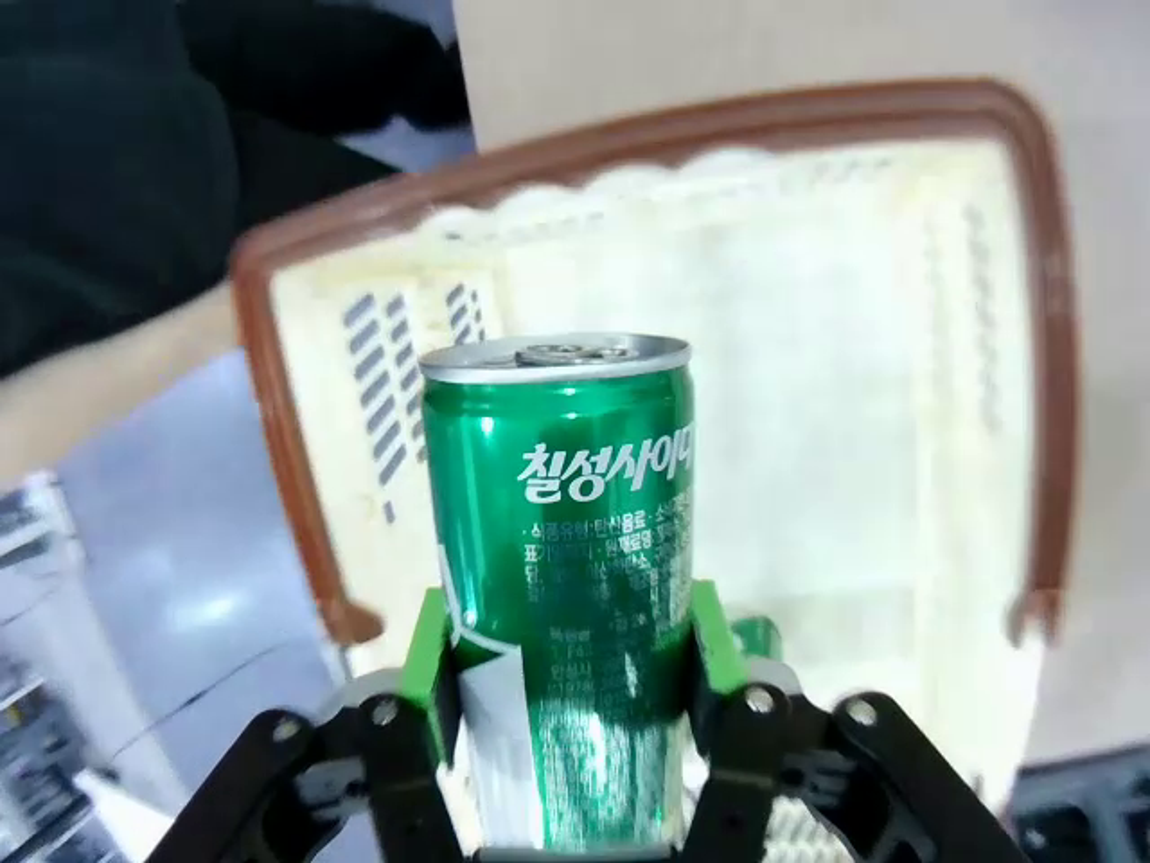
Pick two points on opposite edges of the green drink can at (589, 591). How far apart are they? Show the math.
Real size ≈ 4.4 cm
Opposite edges: (448, 600), (688, 585)
Size in pixels = √((688 − 448)² + (600 − 585)²) = 240 px
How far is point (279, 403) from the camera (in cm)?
21.1
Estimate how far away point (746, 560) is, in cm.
38.3
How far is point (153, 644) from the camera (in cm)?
209.8
